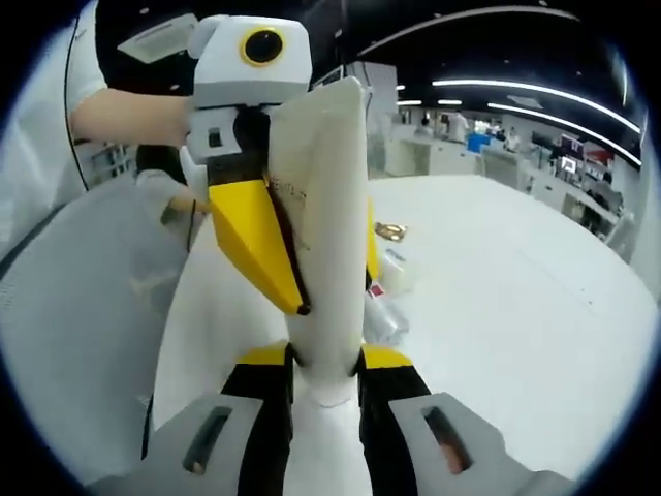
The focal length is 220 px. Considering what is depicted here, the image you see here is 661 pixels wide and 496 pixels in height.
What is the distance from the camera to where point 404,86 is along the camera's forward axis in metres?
3.955

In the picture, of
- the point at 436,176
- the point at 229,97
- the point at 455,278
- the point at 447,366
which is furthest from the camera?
the point at 436,176

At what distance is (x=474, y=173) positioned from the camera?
75.49 inches

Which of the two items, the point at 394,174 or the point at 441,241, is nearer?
the point at 441,241

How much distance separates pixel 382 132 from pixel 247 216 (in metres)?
4.079

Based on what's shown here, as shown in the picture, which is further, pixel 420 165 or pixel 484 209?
pixel 420 165

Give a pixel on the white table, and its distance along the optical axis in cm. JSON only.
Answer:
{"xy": [506, 320], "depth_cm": 18.3}

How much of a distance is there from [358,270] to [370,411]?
2.01 inches

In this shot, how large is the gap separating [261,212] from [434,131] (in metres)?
5.404

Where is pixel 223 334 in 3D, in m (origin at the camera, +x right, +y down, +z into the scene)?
(-0.111, 0.092, 0.207)

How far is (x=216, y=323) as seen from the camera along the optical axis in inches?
8.63

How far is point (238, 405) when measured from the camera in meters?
0.054

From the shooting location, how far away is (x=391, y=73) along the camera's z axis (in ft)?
11.445

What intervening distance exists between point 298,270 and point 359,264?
0.021m

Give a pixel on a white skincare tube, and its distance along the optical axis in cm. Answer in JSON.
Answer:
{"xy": [331, 186], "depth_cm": 5.7}

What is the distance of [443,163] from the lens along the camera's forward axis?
2.354m

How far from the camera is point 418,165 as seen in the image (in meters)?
3.116

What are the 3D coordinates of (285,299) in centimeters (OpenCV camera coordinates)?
(-1.3, 1.6, 7.0)

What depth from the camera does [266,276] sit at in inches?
2.66
